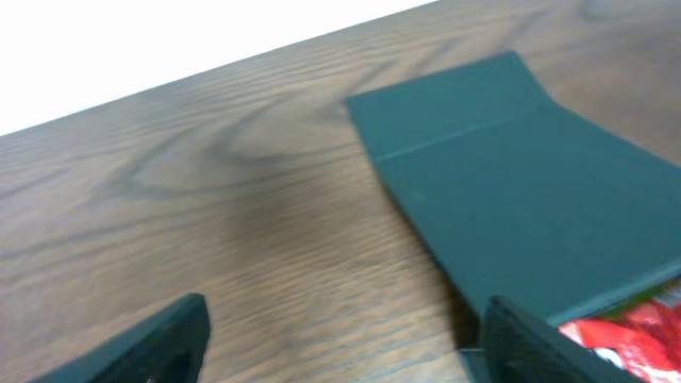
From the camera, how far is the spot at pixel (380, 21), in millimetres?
About 396 mm.

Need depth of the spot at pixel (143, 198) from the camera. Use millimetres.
It's roughly 300 mm from the lens.

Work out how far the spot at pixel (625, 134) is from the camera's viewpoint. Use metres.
The depth is 0.337 m.

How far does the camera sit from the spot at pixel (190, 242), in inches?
11.2 in.

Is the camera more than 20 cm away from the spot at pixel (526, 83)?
Yes.

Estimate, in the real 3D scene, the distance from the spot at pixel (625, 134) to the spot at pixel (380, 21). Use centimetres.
My estimate is 27.9 cm.

